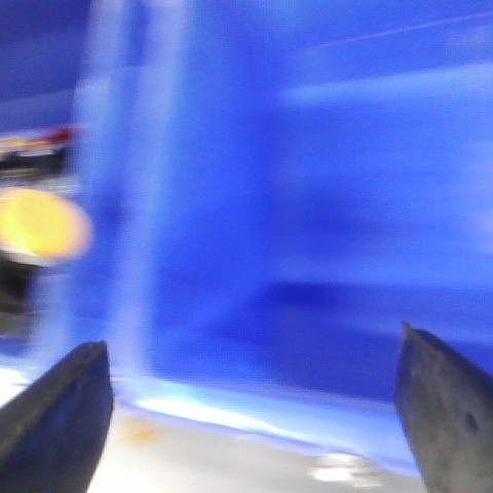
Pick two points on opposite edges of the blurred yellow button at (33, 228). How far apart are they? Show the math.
True span: about 3.5 cm
Edge pixels: (29, 264), (39, 189)
Apparent span = sqrt((39 - 29)^2 + (264 - 189)^2) = 76 px
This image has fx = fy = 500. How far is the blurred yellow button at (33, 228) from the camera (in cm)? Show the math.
Depth = focal length * true span / apparent span = 500 * 3.5 / 76 = 23.0 cm
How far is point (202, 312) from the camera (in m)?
0.305
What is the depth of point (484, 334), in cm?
33.4
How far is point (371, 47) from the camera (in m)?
0.429
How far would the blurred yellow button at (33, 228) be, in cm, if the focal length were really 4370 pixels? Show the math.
Depth = focal length * true span / apparent span = 4370 * 3.5 / 76 = 201.2 cm
